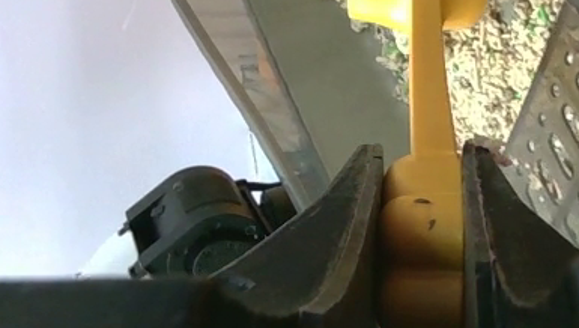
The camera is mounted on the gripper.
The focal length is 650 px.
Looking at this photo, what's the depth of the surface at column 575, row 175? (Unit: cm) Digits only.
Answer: 14.4
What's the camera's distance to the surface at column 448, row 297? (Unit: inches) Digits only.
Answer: 4.4
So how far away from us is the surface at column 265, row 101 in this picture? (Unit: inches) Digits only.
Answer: 14.3
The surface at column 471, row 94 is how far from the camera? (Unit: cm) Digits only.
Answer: 29.0
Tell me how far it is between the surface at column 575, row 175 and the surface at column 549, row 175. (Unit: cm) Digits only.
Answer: 1.2
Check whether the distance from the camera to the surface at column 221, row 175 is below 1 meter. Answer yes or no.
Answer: Yes
